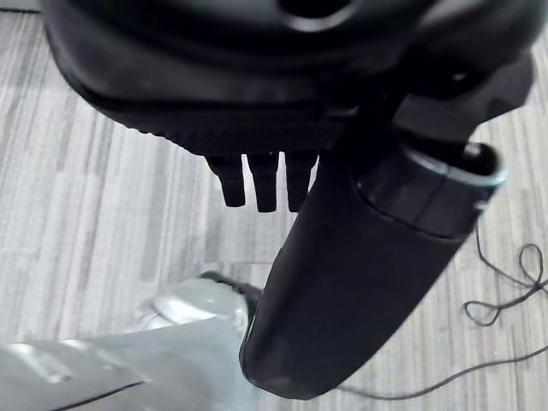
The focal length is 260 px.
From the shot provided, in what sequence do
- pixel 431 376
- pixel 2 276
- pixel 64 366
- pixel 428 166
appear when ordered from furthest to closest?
pixel 431 376, pixel 2 276, pixel 64 366, pixel 428 166

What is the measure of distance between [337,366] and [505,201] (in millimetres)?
946

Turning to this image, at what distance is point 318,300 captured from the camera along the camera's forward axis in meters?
0.061

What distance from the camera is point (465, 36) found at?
3.8 centimetres

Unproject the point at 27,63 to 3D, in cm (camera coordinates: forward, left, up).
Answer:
(59.3, 60.9, 36.2)

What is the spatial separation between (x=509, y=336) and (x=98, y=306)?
1.053 meters

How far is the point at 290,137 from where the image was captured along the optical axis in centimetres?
6.1

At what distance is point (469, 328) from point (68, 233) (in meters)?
1.011

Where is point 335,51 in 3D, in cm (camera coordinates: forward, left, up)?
(4.2, -0.8, 2.7)

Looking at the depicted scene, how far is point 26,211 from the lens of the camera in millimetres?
545

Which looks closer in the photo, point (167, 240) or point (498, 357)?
point (167, 240)

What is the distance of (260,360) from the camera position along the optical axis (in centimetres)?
8.1

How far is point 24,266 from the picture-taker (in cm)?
53.2

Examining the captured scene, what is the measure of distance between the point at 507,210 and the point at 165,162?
37.74 inches

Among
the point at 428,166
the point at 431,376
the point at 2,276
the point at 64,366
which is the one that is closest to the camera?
the point at 428,166

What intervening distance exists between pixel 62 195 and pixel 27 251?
0.435ft

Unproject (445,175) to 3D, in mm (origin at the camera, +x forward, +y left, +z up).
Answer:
(40, -25, 6)

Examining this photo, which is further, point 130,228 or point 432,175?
point 130,228

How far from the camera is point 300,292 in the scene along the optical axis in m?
0.061

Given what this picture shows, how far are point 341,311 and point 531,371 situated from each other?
3.453ft

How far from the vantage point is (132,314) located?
0.559m

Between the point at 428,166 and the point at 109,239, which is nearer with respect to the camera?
the point at 428,166

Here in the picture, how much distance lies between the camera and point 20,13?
1.982 ft
